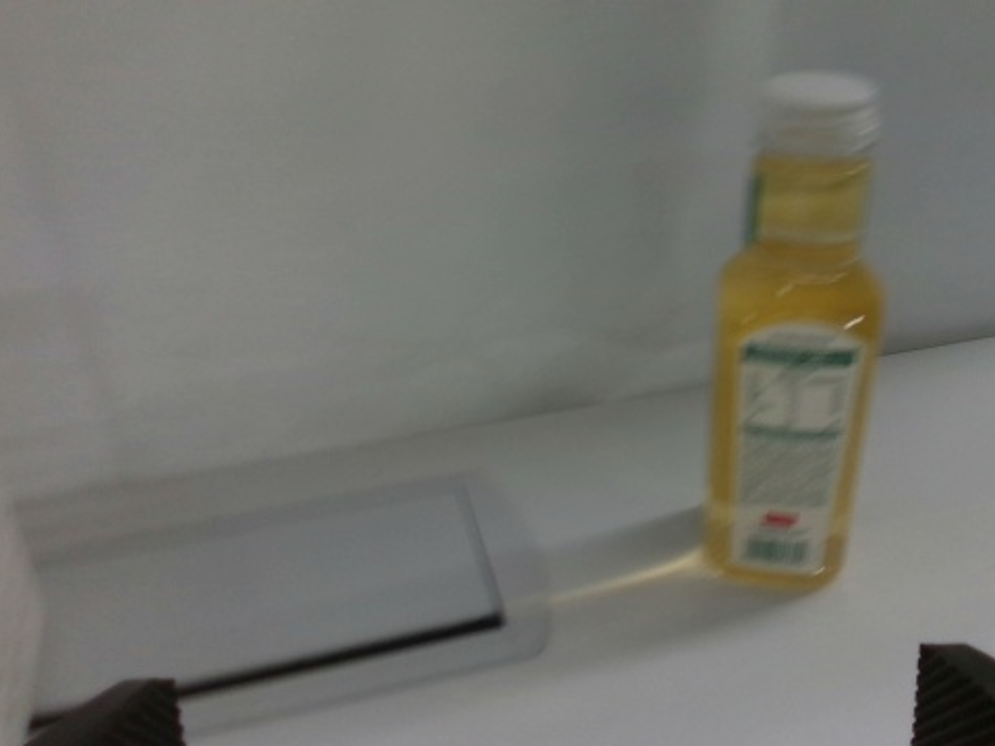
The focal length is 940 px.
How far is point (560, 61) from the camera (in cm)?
40.8
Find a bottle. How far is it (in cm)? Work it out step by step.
Position in the image: (799, 287)
Edge pixels: (717, 325), (880, 335)
Apparent span = sqrt((880 - 717)^2 + (335 - 325)^2) = 163 px
Real span: about 5.8 cm
Distance = focal length * real span / apparent span = 940 * 5.8 / 163 = 33.4 cm
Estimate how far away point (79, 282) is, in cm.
40.0
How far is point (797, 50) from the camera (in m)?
0.431
